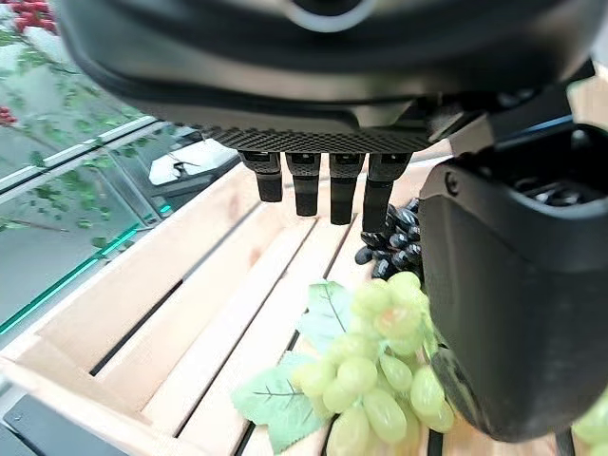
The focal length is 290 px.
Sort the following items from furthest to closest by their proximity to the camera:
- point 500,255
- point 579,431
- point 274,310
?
point 274,310 > point 579,431 > point 500,255

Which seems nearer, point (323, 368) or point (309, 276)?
point (323, 368)

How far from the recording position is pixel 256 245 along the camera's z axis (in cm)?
38.8

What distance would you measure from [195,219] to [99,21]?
308mm

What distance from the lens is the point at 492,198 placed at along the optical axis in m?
0.06

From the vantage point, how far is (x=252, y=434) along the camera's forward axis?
8.38 inches

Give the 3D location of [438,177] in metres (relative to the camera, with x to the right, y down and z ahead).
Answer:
(0.030, -0.015, 0.073)

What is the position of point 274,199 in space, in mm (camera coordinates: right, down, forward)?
(-27, -23, 174)

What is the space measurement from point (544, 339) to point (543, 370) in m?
0.01

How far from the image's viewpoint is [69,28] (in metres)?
0.04

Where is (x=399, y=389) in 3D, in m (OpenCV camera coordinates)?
(0.052, 0.097, 0.185)

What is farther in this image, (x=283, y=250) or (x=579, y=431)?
(x=283, y=250)

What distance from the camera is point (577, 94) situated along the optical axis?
0.26 metres

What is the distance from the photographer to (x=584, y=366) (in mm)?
71

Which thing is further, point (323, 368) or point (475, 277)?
point (323, 368)

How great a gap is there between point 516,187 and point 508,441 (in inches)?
3.33

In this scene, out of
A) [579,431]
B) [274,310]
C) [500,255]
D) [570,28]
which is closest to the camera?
[570,28]

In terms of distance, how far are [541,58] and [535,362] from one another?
68 millimetres

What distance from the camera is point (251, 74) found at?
0.155 feet

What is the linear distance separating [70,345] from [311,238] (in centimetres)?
26.4

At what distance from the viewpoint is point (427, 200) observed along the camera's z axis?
0.264 feet

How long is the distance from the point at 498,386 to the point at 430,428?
127 mm

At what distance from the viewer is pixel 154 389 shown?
0.871 feet
